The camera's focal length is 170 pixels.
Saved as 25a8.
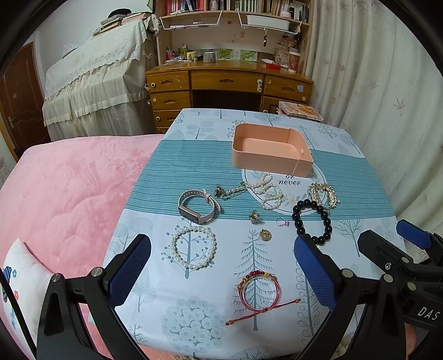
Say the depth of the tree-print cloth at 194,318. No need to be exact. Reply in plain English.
The tree-print cloth at 194,318 has a depth from the camera of 7 inches.

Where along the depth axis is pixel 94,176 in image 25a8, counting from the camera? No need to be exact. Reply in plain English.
Measured from the camera, pixel 94,176 in image 25a8 is 21 inches away.

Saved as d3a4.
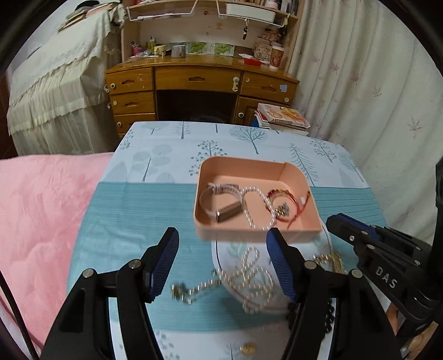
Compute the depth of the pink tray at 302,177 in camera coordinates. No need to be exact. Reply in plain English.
From the look of it, the pink tray at 302,177 is 11 inches from the camera.

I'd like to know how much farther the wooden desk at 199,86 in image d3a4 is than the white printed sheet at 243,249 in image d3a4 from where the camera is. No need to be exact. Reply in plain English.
The depth of the wooden desk at 199,86 in image d3a4 exceeds that of the white printed sheet at 243,249 in image d3a4 by 24 inches.

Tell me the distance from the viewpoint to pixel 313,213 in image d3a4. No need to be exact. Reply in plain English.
Pixel 313,213 in image d3a4 appears at a camera distance of 9 inches.

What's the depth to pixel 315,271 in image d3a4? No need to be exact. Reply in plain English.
The depth at pixel 315,271 in image d3a4 is 3 inches.

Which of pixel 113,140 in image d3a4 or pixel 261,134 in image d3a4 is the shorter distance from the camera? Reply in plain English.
Between pixel 113,140 in image d3a4 and pixel 261,134 in image d3a4, the one more in the foreground is pixel 261,134 in image d3a4.

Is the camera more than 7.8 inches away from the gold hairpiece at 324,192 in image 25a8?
Yes

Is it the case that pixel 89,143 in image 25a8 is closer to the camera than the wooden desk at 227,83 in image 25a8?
Yes

